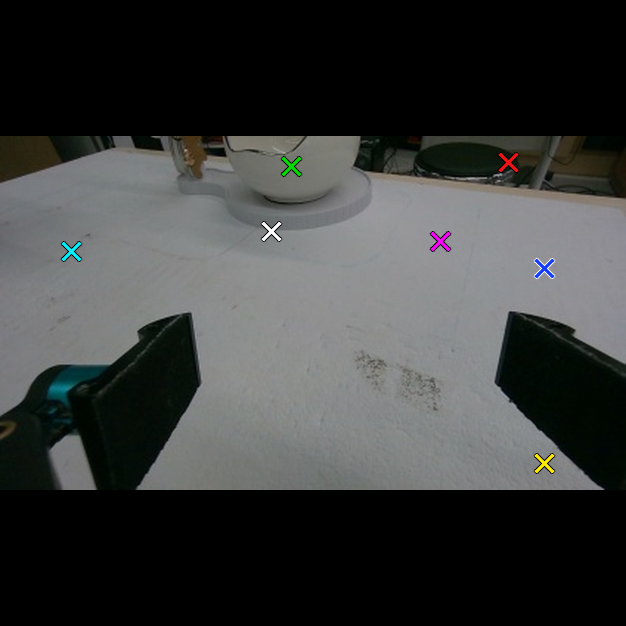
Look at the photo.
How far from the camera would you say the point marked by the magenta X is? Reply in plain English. Approximately 28.6 cm.
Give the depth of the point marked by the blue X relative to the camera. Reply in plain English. Roughly 24.7 cm from the viewpoint.
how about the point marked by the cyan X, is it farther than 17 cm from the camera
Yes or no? Yes
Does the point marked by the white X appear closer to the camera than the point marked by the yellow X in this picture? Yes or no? No
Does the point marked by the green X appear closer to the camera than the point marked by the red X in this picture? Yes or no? Yes
